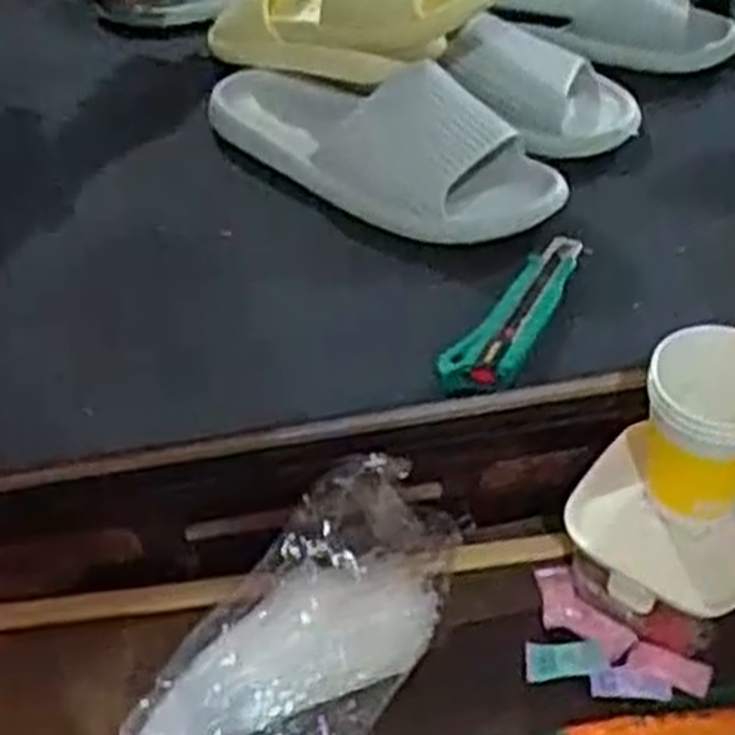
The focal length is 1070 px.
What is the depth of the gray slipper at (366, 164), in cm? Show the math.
Edges: (247, 69), (522, 232)
Actual size across the line of sight ≈ 22.9 cm
Apparent size = sqrt((522 - 247)^2 + (232 - 69)^2) = 320 px
Distance = focal length * actual size / apparent size = 1070 * 22.9 / 320 = 76.6 cm
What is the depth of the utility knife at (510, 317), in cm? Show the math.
Edges: (582, 243), (445, 393)
Actual size across the line of sight ≈ 12.4 cm
Apparent size = sqrt((582 - 445)^2 + (393 - 243)^2) = 203 px
Distance = focal length * actual size / apparent size = 1070 * 12.4 / 203 = 65.4 cm
